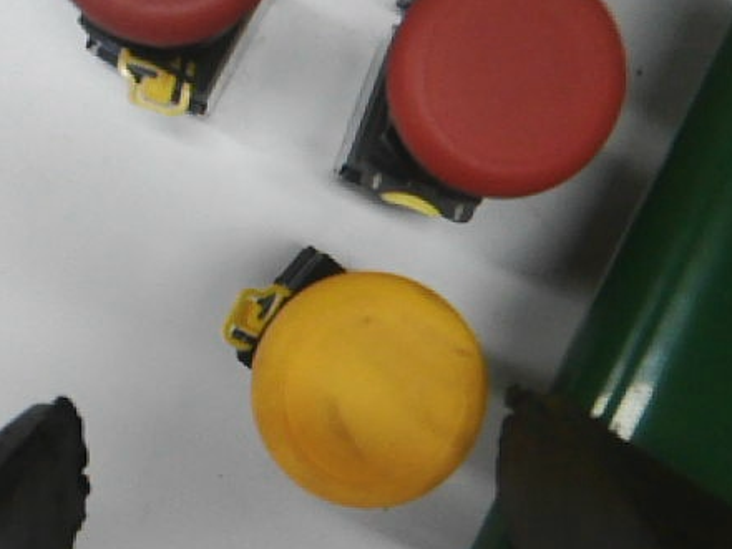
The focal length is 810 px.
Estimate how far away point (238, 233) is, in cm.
20.3
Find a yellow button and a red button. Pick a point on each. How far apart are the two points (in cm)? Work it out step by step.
Yellow button: pixel (367, 369), depth ≈ 12.9 cm
Red button: pixel (505, 87), depth ≈ 13.0 cm
Offset in the image plane ≈ 5.0 cm
Depth offset = 13.0 - 12.9 = 0.1 cm
Total distance = √(offset in the image plane² + depth offset²) = √(5.0² + 0.1²) = 5.0 cm
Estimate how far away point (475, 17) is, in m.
0.129
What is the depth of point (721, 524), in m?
0.081
